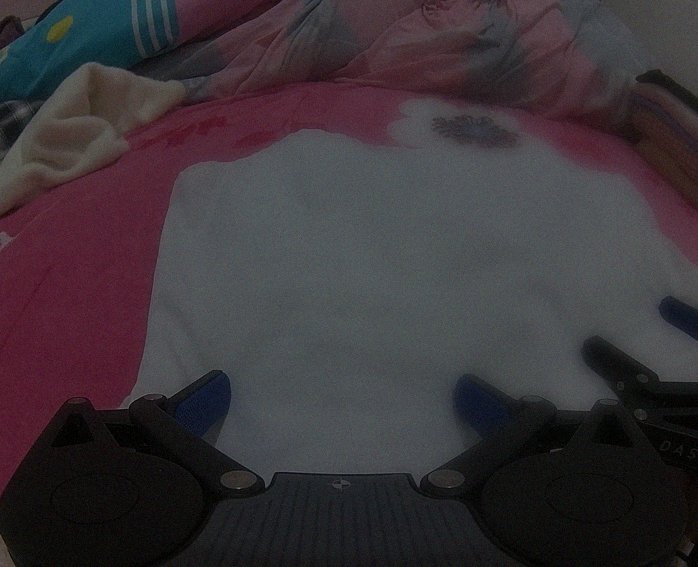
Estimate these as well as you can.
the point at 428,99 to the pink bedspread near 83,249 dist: 0.494 meters
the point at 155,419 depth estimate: 0.076 meters
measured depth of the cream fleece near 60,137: 0.289 meters
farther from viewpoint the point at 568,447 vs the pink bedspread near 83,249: the pink bedspread near 83,249
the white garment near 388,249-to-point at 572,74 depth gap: 0.270 meters
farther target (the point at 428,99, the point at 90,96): the point at 428,99
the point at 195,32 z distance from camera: 0.434 meters
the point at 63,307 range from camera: 0.168 meters
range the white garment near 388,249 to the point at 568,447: 0.143 meters
